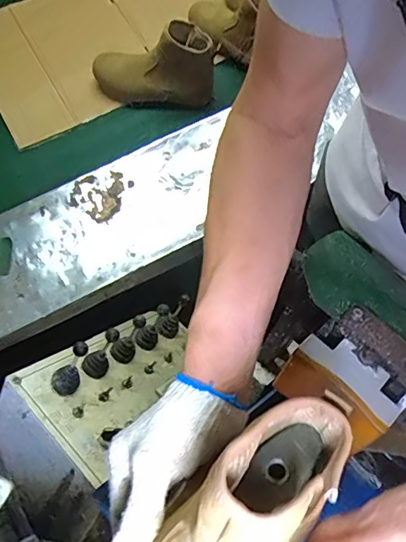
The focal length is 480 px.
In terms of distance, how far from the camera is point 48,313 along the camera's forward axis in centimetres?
82.3

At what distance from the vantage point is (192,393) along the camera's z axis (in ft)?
1.174

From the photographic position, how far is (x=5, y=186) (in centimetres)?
99.7

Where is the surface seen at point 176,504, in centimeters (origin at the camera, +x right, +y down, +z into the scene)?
(-1.9, 17.0, 34.4)

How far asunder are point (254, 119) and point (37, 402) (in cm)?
48.3

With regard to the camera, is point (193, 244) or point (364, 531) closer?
point (364, 531)

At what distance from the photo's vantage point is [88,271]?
0.842 m

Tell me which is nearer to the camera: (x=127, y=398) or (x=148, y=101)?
(x=127, y=398)

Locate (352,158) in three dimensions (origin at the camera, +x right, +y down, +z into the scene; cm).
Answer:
(17.2, -13.0, 54.9)

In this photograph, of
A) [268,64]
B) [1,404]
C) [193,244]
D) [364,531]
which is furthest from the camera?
[193,244]

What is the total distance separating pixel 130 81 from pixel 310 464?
2.889 feet

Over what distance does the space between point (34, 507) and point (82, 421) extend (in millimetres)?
162

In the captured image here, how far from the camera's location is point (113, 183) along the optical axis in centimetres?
90.6

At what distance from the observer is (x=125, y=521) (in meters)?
0.325

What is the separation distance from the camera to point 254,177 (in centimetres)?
41.0

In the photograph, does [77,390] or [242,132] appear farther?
[77,390]

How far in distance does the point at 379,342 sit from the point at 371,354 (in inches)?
0.60

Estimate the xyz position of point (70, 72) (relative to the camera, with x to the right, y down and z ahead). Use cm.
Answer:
(-31.9, -47.5, 115.7)

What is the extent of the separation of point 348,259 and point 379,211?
2.42 inches

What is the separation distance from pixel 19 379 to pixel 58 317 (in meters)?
0.183

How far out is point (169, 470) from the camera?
33.4 centimetres

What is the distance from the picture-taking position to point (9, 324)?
81.3 cm

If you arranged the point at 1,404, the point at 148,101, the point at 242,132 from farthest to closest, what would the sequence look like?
1. the point at 148,101
2. the point at 1,404
3. the point at 242,132
